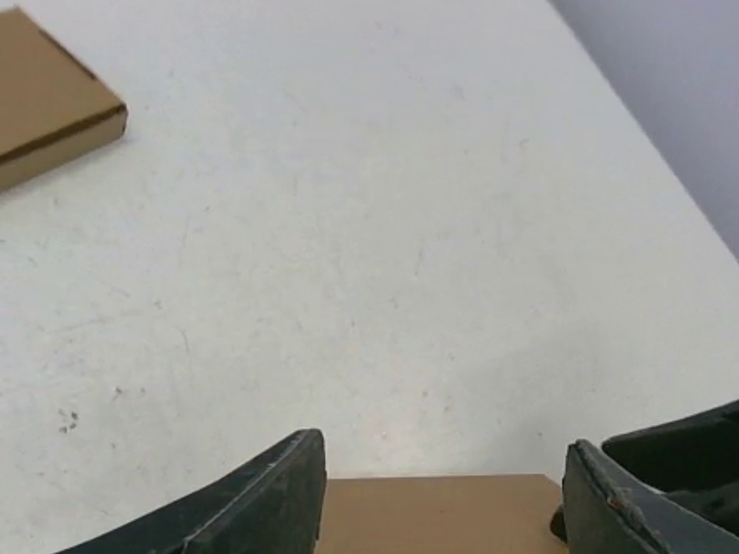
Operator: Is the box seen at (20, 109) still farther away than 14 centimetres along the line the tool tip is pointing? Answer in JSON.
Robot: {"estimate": true}
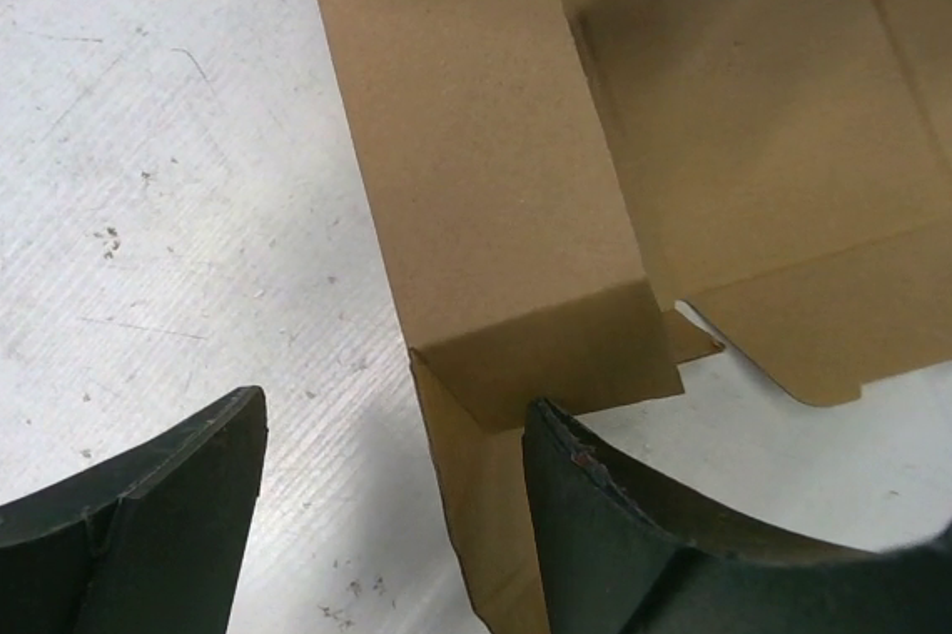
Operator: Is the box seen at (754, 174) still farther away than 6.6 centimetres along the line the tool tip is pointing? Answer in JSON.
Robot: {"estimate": true}
